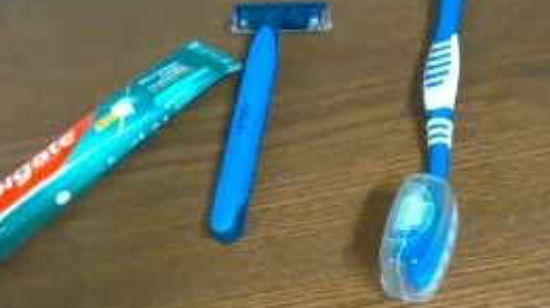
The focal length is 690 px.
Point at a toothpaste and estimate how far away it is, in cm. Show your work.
Position in the image: (5, 216)
Opposite edges: (51, 142), (87, 186)
Span in the image = √((87 - 51)² + (186 - 142)²) = 57 px
Physical span ≈ 2.2 cm
Depth = focal length × physical span / span in the image = 690 × 2.2 / 57 = 26.6 cm
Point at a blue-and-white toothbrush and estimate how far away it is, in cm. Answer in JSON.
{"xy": [416, 241], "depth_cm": 20.7}
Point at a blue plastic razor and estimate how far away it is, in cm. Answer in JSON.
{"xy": [266, 20], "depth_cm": 29.4}
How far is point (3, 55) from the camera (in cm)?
32.3
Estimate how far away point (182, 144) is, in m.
0.271
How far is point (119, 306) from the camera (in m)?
0.235
